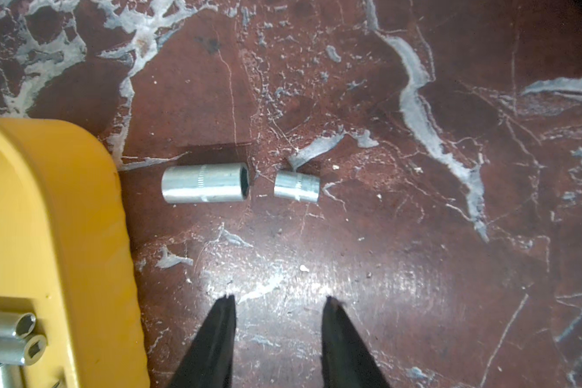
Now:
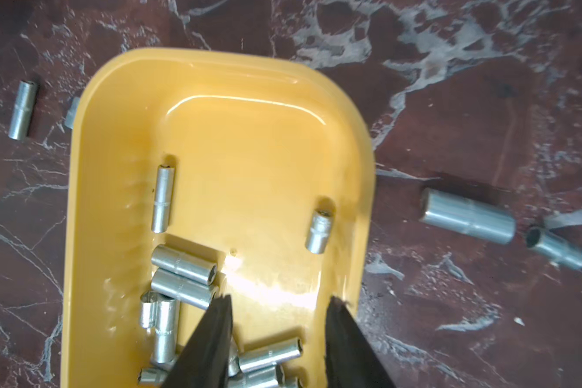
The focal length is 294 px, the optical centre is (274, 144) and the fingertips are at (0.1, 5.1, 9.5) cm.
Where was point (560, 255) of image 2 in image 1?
[296, 194]
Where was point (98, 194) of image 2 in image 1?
out of view
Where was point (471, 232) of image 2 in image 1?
[210, 199]
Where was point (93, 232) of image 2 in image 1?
out of view
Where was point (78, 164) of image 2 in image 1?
out of view
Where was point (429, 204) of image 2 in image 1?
[163, 185]
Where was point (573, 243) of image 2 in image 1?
[309, 176]
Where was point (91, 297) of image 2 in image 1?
out of view
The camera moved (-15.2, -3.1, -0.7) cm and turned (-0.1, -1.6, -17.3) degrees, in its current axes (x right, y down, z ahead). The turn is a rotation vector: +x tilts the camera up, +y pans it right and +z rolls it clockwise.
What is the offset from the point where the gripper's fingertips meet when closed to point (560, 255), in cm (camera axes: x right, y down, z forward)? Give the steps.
Same point in image 1: (296, 194)
Lens distortion: small
With the camera's turn undone = (296, 194) rotated by (0.1, 1.6, 17.3) degrees = (288, 199)
Shift in x = 288 - 560 = -272 px
Pixels from centre = 288 - 274 = 14 px
Depth = (focal length * move right - pixels from centre * move ahead) / shift = (294 * (-15.2) - 14 * (-0.7)) / (-272) = (-4468.8 - (-9.8)) / (-272) = -4459 / (-272) = 16.4 cm
Right of the camera: about 16.0 cm
Down from the camera: about 5.8 cm
Offset = (right, down, depth) - fingertips = (16.0, 5.8, 16.4) - (0.1, 5.1, 9.5) = (15.9, 0.7, 6.9) cm
Is that point where the fingertips would close? no
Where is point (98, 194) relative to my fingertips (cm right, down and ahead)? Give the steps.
Same point in image 1: out of view, so can't triangulate
Estimated depth: about 18.3 cm
Right of the camera: about -11.0 cm
Down from the camera: about 2.9 cm
Offset = (right, down, depth) - fingertips = (-11.0, 2.9, 18.3) - (0.1, 5.1, 9.5) = (-11.1, -2.2, 8.8) cm
Is that point where the fingertips would close? no
